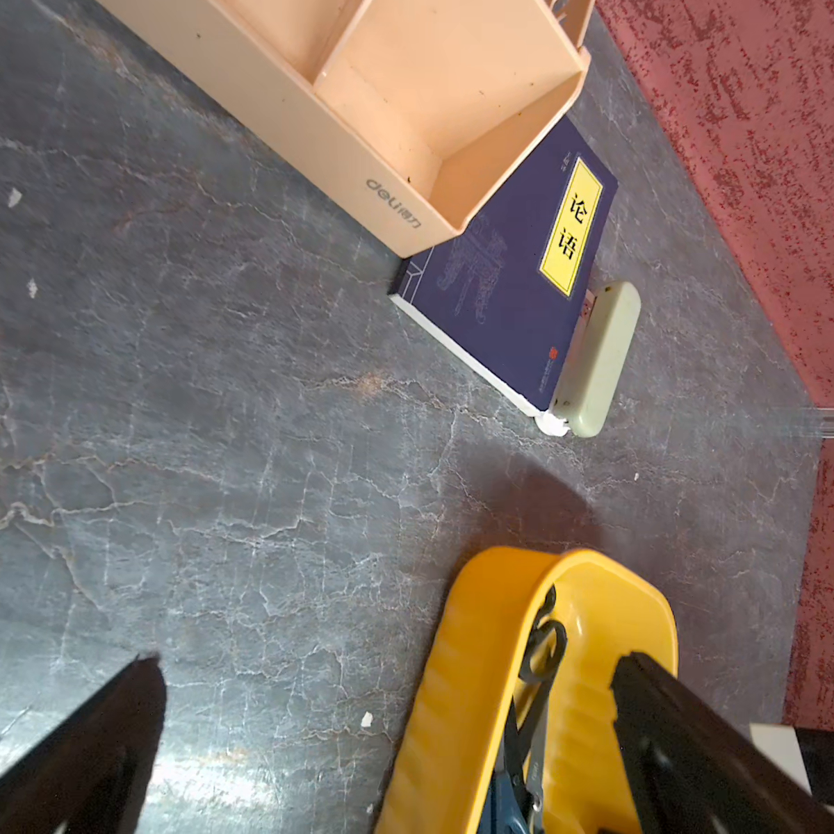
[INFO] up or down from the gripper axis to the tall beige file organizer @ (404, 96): up
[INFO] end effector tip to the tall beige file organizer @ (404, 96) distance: 24.4 centimetres
